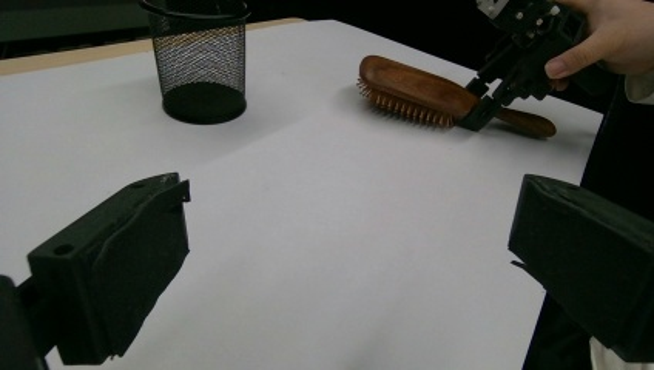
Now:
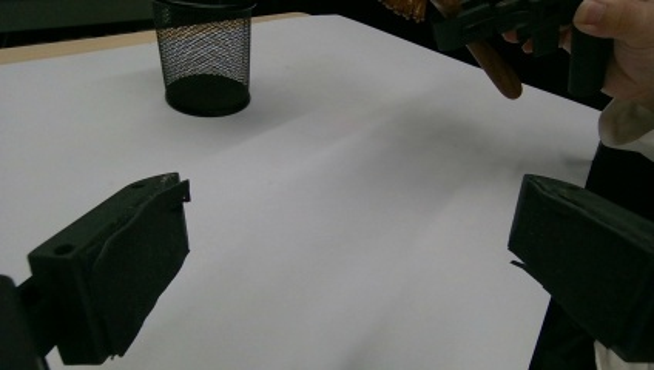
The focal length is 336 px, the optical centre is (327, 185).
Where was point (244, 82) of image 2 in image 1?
[240, 89]
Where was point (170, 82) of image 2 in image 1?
[167, 91]
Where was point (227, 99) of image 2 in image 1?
[223, 106]
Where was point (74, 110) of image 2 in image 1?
[73, 120]
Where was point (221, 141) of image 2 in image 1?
[218, 147]
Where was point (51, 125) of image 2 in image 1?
[50, 135]
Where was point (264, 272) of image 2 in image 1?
[262, 276]
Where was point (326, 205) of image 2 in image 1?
[322, 209]
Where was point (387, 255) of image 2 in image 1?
[384, 257]
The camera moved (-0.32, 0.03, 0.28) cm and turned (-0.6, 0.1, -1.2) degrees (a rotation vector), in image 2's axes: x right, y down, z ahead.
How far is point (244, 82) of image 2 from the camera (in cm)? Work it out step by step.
In image 1: (240, 89)
Lens distortion: small
With the camera's turn undone = (240, 89) rotated by (0.6, -0.1, 1.2) degrees = (241, 83)
Parallax in x = 241 - 244 = -3 px, too small to triangulate
Estimated depth: about 32.6 cm
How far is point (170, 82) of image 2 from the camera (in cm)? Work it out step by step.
In image 1: (167, 91)
Lens distortion: small
With the camera's turn undone = (167, 91) rotated by (0.6, -0.1, 1.2) degrees = (168, 84)
Parallax in x = 168 - 170 = -2 px, too small to triangulate
Estimated depth: about 30.4 cm
